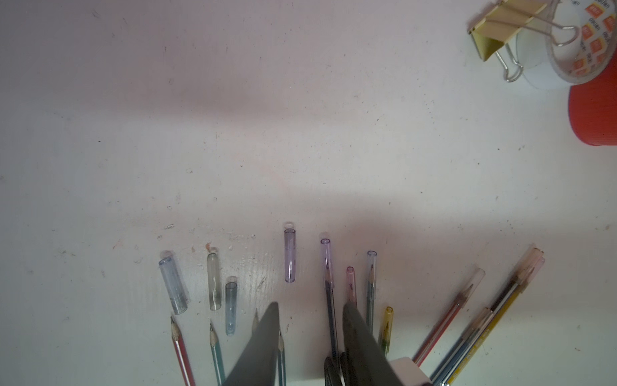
Seen from the camera, which is farther off, the spot at (514,303) or the spot at (161,262)?
A: the spot at (161,262)
B: the spot at (514,303)

B

Seen from the camera, which is farther off, the spot at (538,162) or the spot at (554,299)?
A: the spot at (538,162)
B: the spot at (554,299)

B

Seen from the camera, which is farther off, the spot at (263,11) or the spot at (453,191)?
A: the spot at (263,11)
B: the spot at (453,191)

B

Distance of the spot at (548,254) from the lens?
A: 159 mm
B: 277 mm

B

Can you measure the spot at (548,254) to the spot at (554,299)?
A: 41 mm
B: 110 mm
C: 67 mm
D: 182 mm

C

